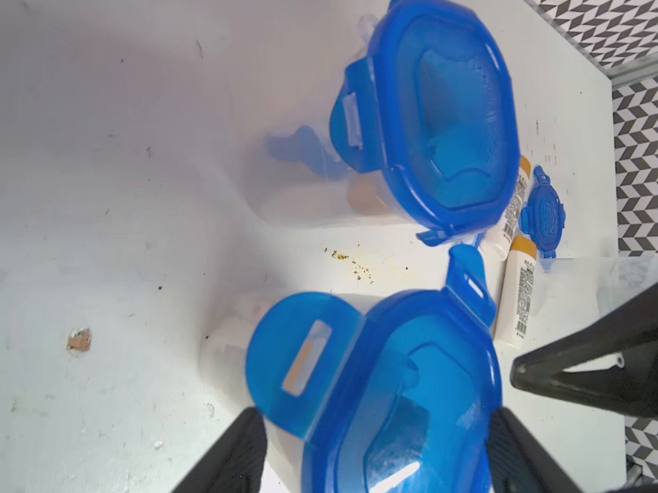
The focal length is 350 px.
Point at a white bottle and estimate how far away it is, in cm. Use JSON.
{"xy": [521, 264], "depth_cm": 40.0}
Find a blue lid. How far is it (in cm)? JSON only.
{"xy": [542, 216], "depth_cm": 46.2}
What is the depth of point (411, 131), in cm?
12.4
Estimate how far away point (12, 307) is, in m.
0.161
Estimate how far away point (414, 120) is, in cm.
12.6
